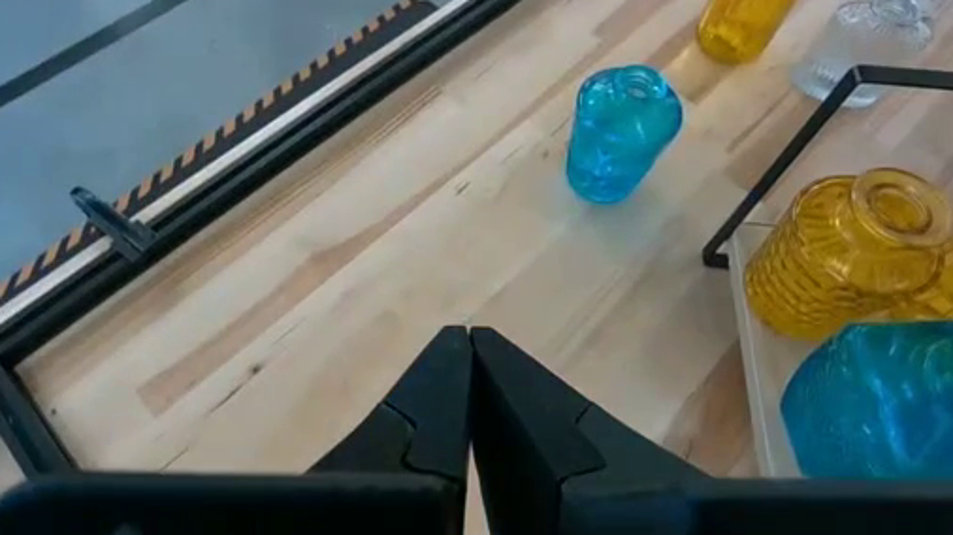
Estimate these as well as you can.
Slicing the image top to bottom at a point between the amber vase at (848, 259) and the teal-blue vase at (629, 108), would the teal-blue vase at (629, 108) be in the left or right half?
left

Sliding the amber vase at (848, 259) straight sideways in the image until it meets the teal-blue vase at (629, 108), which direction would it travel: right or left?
left

